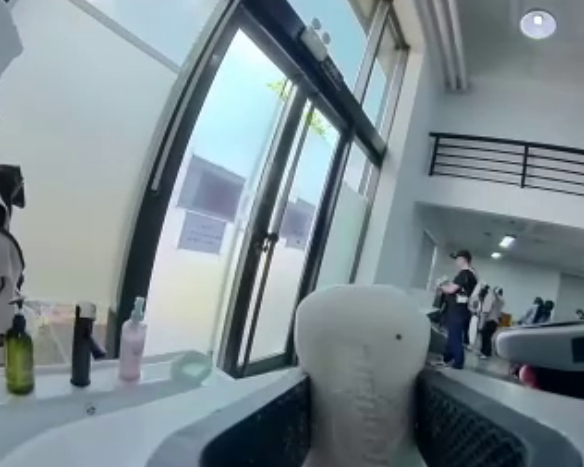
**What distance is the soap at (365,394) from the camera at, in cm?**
roughly 8.6 centimeters

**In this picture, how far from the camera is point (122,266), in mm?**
roughly 1316 millimeters

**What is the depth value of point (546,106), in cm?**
roughly 316.9 centimeters

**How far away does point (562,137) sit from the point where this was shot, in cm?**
roughly 296.4 centimeters

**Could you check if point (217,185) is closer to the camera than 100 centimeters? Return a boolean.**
false

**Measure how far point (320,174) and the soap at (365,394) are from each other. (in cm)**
roughly 254.0 centimeters

